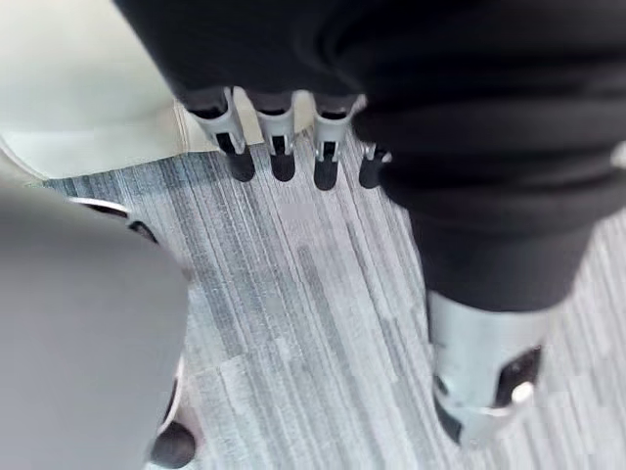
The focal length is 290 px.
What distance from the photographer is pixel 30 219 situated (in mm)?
119

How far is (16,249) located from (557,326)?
1.05 meters

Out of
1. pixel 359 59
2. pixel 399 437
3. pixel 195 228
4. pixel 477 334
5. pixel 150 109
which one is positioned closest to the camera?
pixel 359 59

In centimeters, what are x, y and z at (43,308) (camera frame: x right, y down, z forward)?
(-10.7, 2.5, 11.3)

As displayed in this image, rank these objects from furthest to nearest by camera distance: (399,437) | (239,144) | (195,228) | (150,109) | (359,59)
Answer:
(399,437) > (195,228) > (150,109) > (239,144) > (359,59)

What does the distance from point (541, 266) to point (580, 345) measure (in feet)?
3.50

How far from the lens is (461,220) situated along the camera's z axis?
65 mm

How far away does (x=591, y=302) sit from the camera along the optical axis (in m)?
0.87

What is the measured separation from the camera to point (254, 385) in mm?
573

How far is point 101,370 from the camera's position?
0.13 meters

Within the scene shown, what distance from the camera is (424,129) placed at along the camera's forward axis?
6.0 centimetres

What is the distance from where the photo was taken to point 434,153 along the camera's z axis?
62 mm

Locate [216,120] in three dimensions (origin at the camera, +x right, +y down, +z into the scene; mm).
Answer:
(-44, -52, 126)

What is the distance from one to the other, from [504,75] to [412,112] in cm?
1.6

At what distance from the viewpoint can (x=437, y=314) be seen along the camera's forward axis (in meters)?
0.09

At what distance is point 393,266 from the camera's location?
2.312 feet

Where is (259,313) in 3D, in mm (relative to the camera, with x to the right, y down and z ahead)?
(-121, 138, 584)

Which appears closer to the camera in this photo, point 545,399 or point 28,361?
point 28,361

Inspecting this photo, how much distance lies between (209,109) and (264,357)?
54.8cm

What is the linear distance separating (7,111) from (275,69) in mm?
350

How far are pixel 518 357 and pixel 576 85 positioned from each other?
0.228 ft

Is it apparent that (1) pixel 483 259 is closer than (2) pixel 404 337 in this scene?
Yes
